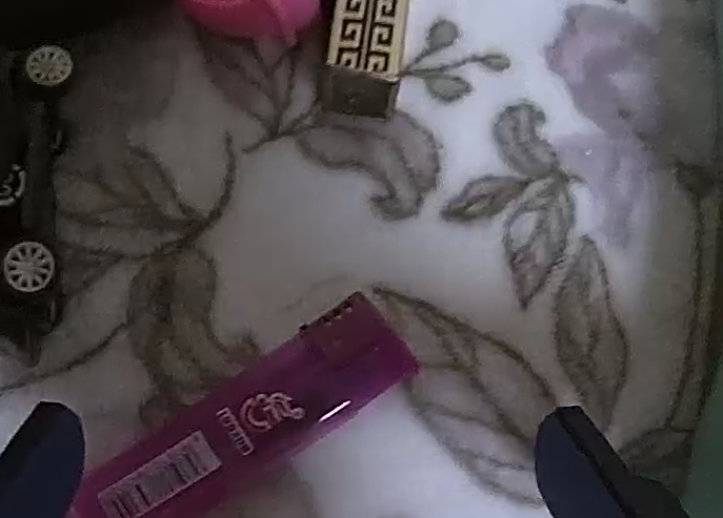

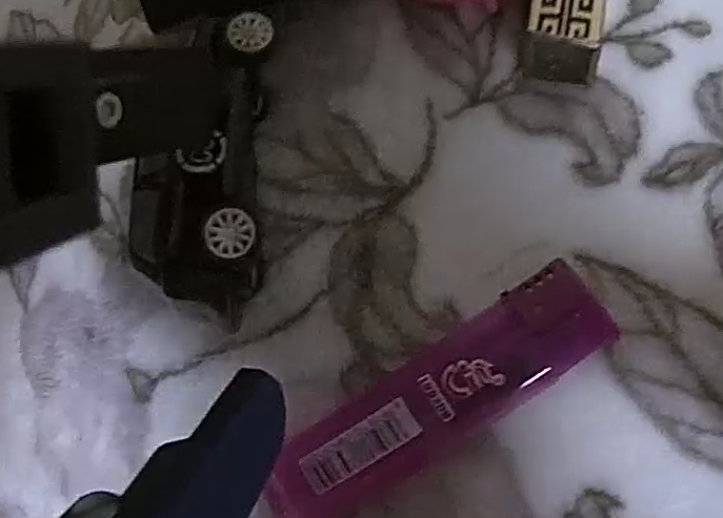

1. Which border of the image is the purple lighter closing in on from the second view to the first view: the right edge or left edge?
left edge
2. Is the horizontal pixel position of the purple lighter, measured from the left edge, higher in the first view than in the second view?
no
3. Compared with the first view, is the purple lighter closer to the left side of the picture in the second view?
no
